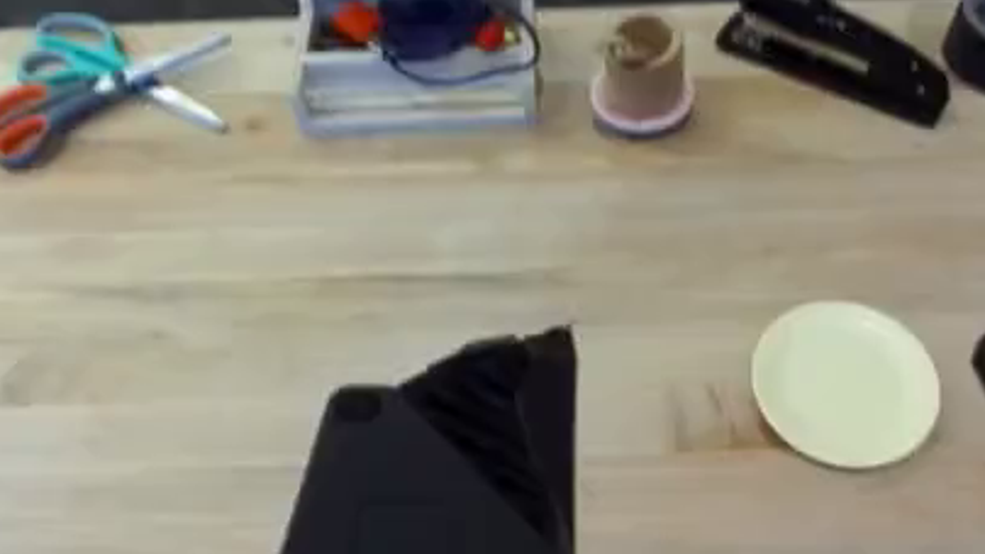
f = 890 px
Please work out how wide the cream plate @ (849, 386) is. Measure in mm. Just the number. 115
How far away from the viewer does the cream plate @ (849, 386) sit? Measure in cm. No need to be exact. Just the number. 56
